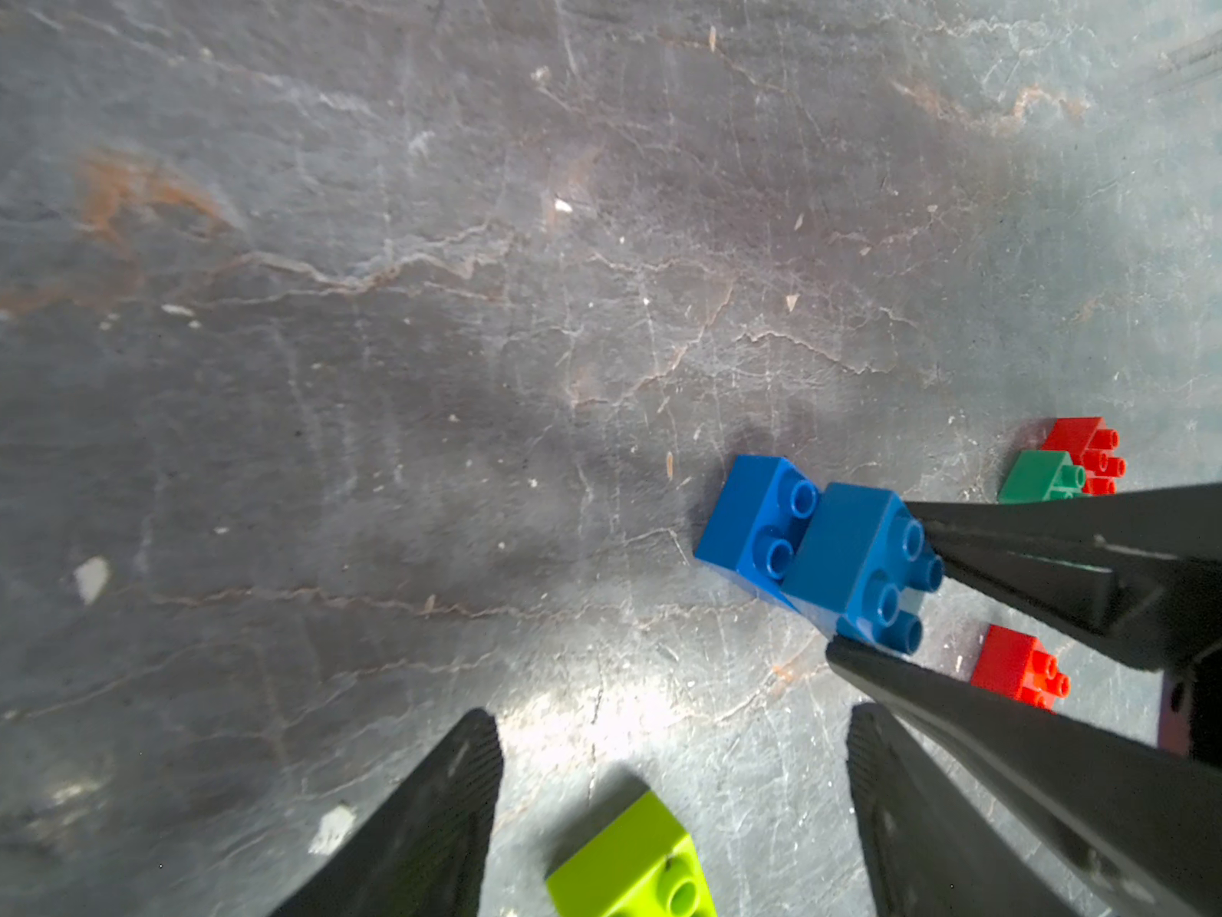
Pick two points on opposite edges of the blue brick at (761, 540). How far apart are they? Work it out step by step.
True span ≈ 3.3 cm
Endpoints: (742, 586), (794, 467)
Span in the image = sqrt((794 - 742)^2 + (586 - 467)^2) = 130 px
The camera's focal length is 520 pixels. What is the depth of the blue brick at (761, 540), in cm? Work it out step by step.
Depth = focal length * true span / span in the image = 520 * 3.3 / 130 = 13.2 cm
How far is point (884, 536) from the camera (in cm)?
12.4
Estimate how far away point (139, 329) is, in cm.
8.5
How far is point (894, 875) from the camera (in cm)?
7.9
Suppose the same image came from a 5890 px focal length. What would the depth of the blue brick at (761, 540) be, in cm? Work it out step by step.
Depth = focal length * true span / span in the image = 5890 * 3.3 / 130 = 149.5 cm
